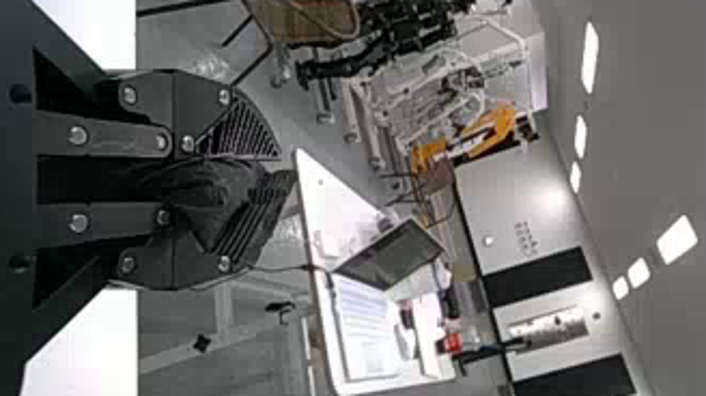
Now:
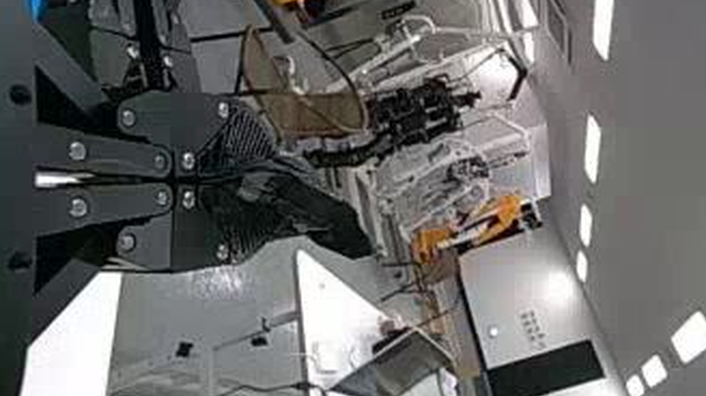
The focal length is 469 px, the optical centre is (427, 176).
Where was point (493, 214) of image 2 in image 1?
[489, 126]
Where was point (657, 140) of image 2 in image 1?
[655, 47]
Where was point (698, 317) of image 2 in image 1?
[683, 220]
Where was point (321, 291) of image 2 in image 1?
[320, 187]
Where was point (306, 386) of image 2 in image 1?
[311, 268]
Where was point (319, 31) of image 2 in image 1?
out of view
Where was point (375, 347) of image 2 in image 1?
[373, 238]
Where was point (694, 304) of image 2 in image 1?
[679, 209]
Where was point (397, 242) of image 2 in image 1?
[393, 154]
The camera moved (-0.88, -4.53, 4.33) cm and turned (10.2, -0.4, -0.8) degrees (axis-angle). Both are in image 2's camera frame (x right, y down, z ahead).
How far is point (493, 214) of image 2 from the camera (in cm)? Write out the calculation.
In image 1: (489, 126)
Lens distortion: small
Without the rotation = (489, 126) rotated by (-10.2, 0.4, 0.8) degrees = (492, 211)
Parallax in y = 211 - 214 = -3 px, too small to triangulate
Estimated depth ≈ 642.7 cm
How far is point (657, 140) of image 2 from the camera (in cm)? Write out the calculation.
In image 1: (655, 47)
Lens distortion: small
Without the rotation = (655, 47) rotated by (-10.2, 0.4, 0.8) degrees = (653, 136)
Parallax in x = 653 - 657 = -4 px, too small to triangulate
Estimated depth ≈ 404.8 cm
